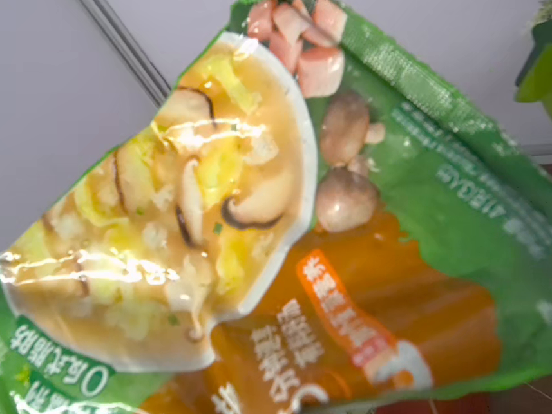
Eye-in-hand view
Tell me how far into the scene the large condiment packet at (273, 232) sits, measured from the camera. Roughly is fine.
12 cm.
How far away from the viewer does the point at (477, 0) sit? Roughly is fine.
46 cm.
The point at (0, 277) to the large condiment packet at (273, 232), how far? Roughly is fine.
10 cm.
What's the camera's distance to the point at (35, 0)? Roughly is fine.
66 cm.
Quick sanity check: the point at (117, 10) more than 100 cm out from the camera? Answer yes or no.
No.
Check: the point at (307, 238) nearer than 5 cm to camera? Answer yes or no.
No.
